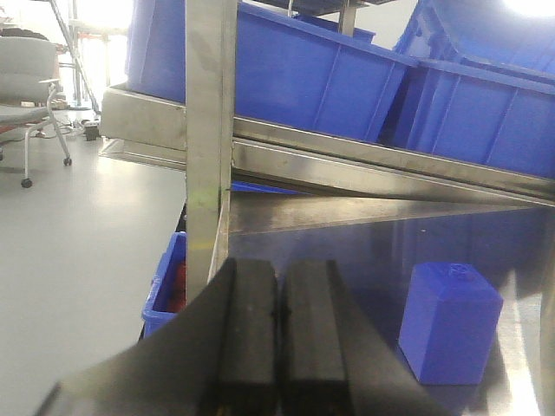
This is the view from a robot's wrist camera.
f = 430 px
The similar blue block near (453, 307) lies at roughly 27.9 centimeters from the camera.
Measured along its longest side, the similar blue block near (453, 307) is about 8.4 centimeters.
